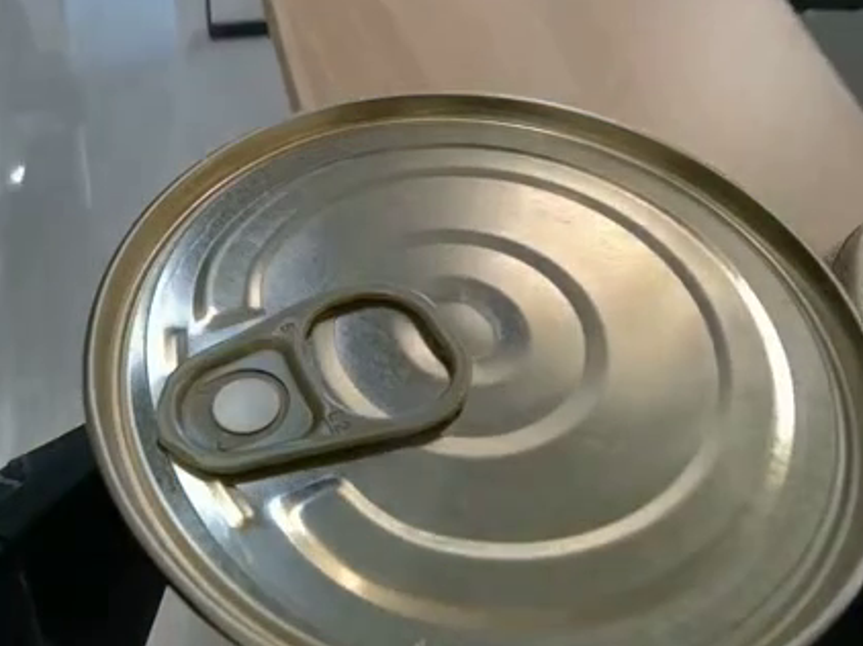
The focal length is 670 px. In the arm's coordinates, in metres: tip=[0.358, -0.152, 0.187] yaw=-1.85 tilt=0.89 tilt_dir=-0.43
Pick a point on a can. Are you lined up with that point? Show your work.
Can: at (559, 471)
Where the gripper would land if lowered straight down: (461, 409)
Gap right in the image ≈ 0.002 m
Gap up in the image ≈ -0.018 m
Image right, in the arm's axes = (cos(yaw), sin(yaw)) = (cos(-1.85), sin(-1.85)) = (-0.276, -0.961)
Image up, in the arm's axes = (-sin(yaw), cos(yaw)) = (0.961, -0.276)
Move = gap right × image right + gap up × image up = 0.002 × (-0.276, -0.961) + (-0.018) × (0.961, -0.276) = (-0.018, 0.003) m
Target = tip + move = (0.358, -0.152) + (-0.018, 0.003) = (0.340, -0.149) m
Length of the move = √((-0.018)² + 0.003²) = 0.018 m
Lined up (within 0.02 m)? 0.018 < 0.02, so yes
